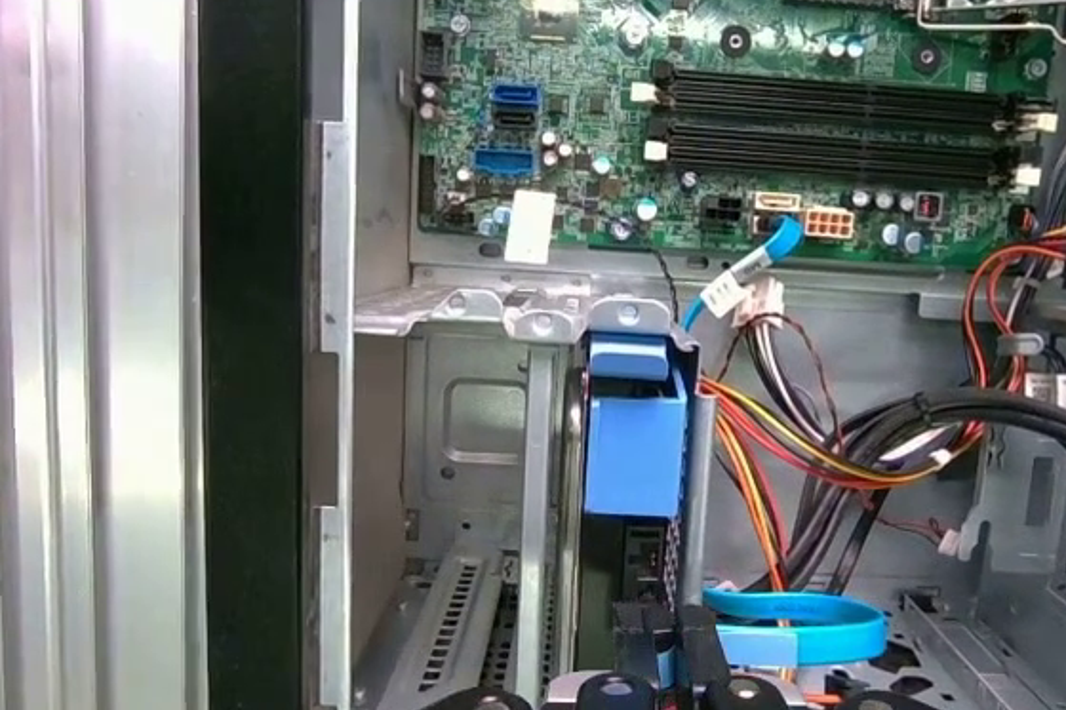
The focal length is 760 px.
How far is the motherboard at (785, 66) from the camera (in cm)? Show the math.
True size: about 24.5 cm
Edge pixels: (420, 46), (1047, 81)
Size in the image = sqrt((1047 - 420)^2 + (81 - 46)^2) = 628 px
Depth = focal length * true size / size in the image = 760 * 24.5 / 628 = 29.6 cm
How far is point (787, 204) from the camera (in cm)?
29.4
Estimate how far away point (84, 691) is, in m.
0.340
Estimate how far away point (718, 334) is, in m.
0.315
